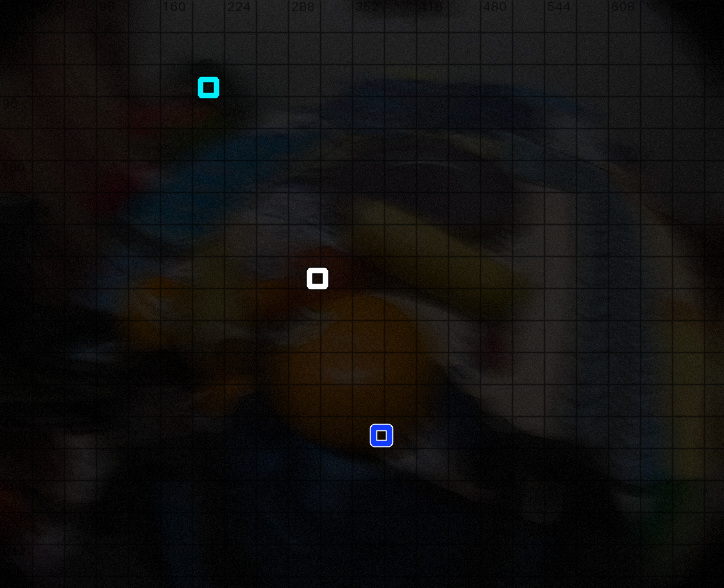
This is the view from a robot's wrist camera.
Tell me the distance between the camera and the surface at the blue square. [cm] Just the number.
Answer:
9
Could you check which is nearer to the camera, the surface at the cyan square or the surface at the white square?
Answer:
surface at the white square
